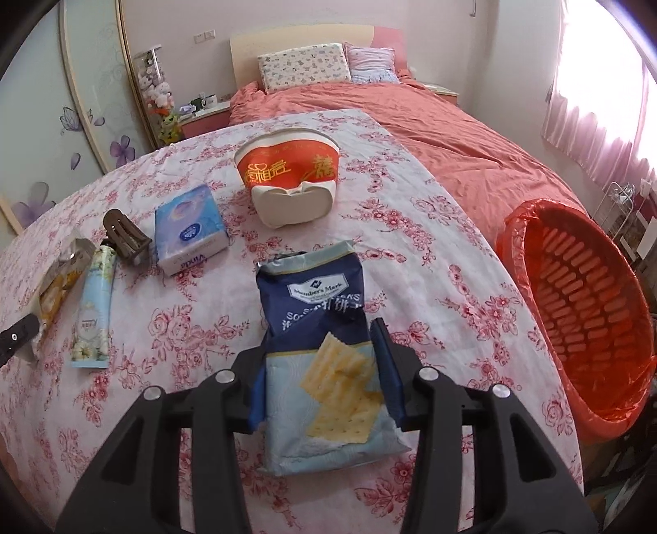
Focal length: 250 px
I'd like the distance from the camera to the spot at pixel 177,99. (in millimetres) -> Its depth is about 1489 millimetres.
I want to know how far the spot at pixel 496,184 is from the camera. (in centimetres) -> Close to 64.1 centimetres.
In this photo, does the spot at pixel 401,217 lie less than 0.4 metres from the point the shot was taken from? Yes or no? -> Yes
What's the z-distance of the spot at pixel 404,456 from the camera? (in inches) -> That's 3.4 inches.
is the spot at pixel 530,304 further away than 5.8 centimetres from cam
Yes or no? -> Yes
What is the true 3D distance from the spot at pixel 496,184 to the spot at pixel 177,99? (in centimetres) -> Around 230.8 centimetres, point to point.
